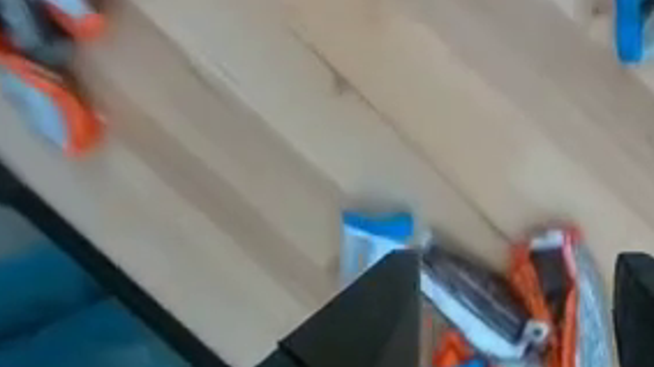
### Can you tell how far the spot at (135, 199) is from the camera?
Estimated at 17 in.

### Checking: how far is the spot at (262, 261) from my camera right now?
Its depth is about 16 in.

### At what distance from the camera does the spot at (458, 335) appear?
14 in, roughly.

